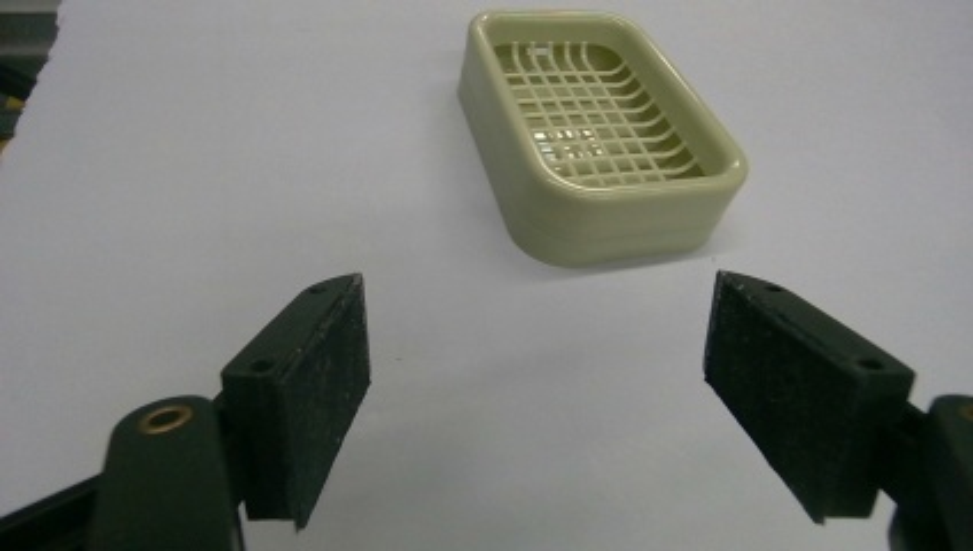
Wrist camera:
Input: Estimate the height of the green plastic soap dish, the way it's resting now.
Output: Its top is 0.032 metres up.
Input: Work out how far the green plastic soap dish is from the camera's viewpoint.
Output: I'd estimate 0.202 metres.
